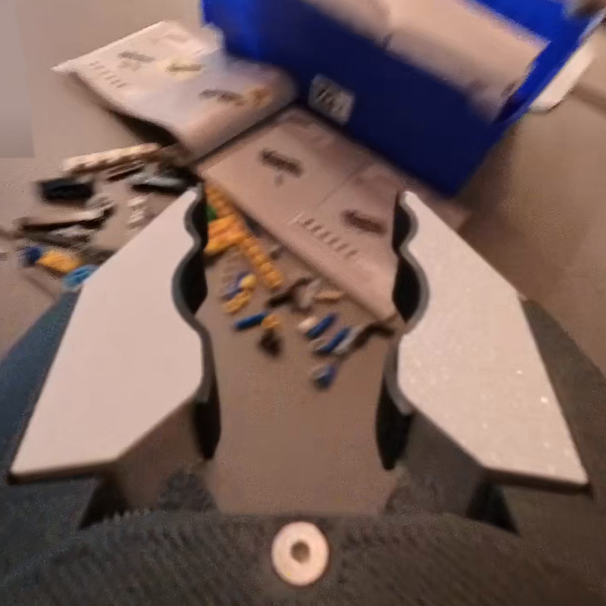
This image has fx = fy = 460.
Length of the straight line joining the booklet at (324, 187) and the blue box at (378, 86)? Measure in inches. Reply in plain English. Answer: Just about 3.5 inches.
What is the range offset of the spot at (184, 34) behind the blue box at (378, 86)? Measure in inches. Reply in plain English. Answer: 3.8 inches more distance.
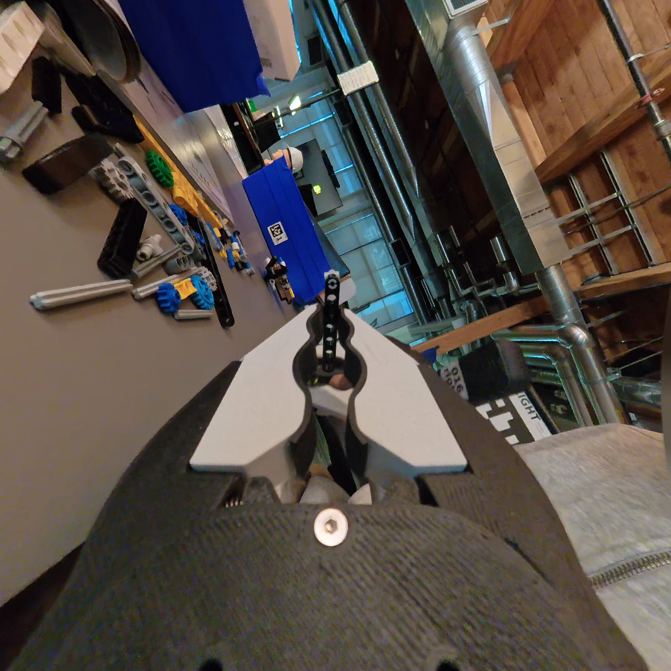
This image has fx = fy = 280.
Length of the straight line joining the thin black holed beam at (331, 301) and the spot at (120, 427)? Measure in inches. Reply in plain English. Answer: Just about 3.8 inches.
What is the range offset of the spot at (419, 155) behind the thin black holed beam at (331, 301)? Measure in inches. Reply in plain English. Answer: 183.3 inches more distance.
